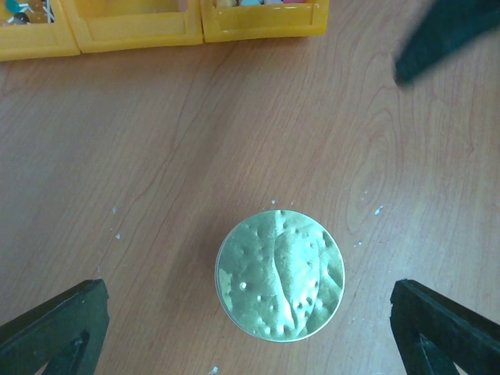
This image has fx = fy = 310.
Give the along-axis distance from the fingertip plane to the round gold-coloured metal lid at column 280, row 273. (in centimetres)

roughly 8.2 centimetres

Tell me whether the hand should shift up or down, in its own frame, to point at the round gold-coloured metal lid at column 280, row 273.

down

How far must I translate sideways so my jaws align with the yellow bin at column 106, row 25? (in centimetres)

13.6 centimetres left

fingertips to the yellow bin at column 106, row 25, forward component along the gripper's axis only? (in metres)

roughly 0.253 metres

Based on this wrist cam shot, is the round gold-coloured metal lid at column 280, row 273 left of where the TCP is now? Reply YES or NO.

NO

